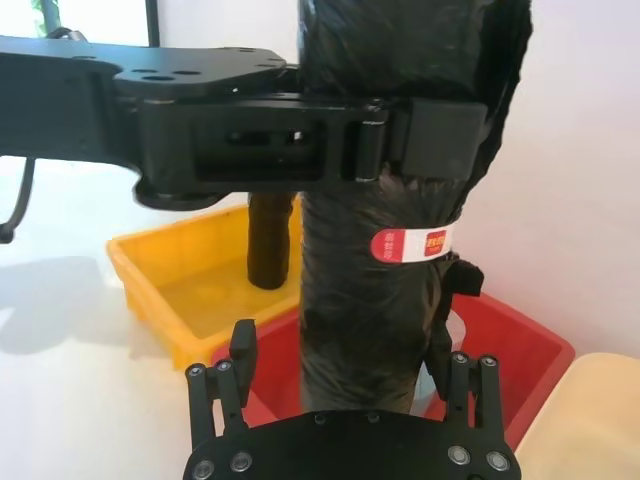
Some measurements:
- What is the Euclidean distance between the spot at pixel (x=249, y=44) and the red-and-white label at (x=412, y=243)?
- about 56.5 centimeters
- The red-and-white label at (x=412, y=243) is how far from the camera?
- about 11.1 centimeters
- Work out how far the spot at pixel (x=126, y=194) is from the bag at (x=370, y=301).
- about 57.0 centimeters
- Of the spot at pixel (x=218, y=171) and the bag at (x=370, y=301), which lies nearer to the camera?
- the spot at pixel (x=218, y=171)
- Is the spot at pixel (x=252, y=451) more than 22 centimeters from where the picture was taken? Write 1 for yes and 0 for no.
- 0
